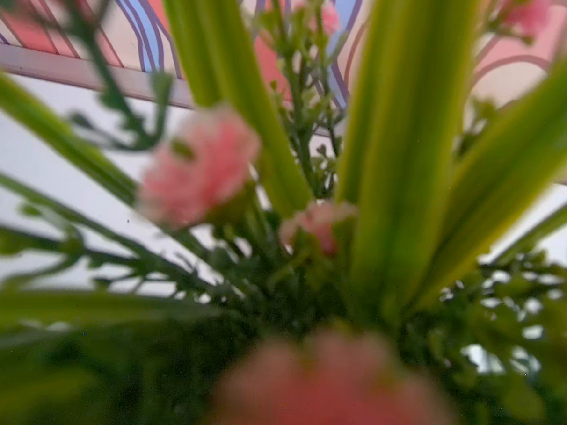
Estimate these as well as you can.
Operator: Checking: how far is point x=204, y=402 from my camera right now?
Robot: 0.067 m or so.
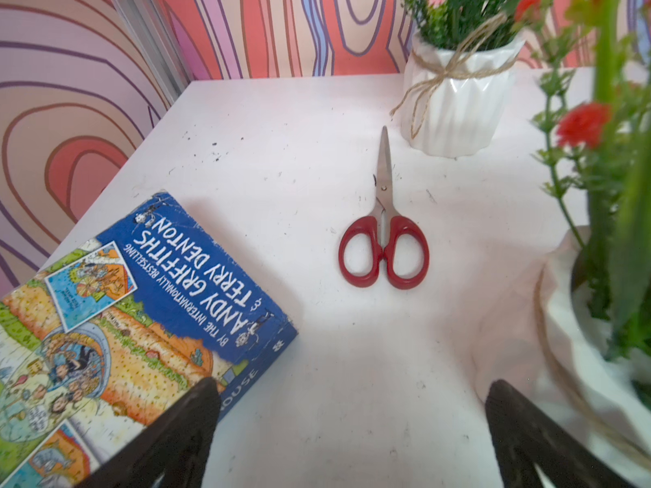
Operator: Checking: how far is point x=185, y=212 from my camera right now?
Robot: 0.195 m or so.
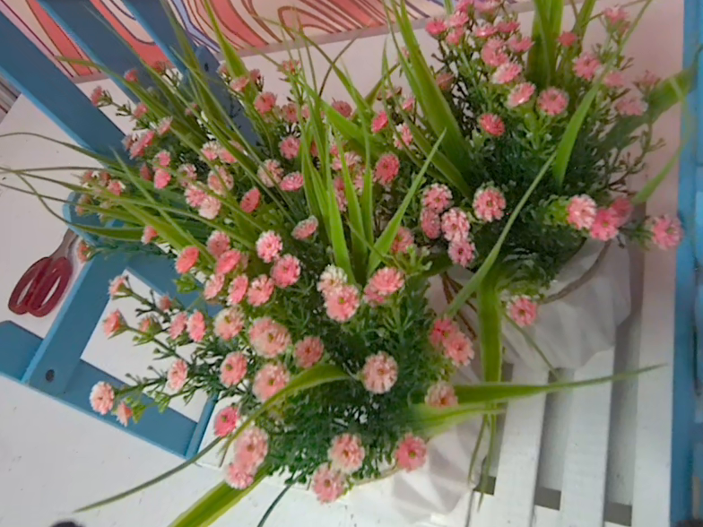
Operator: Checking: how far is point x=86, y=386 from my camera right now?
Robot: 0.333 m or so.
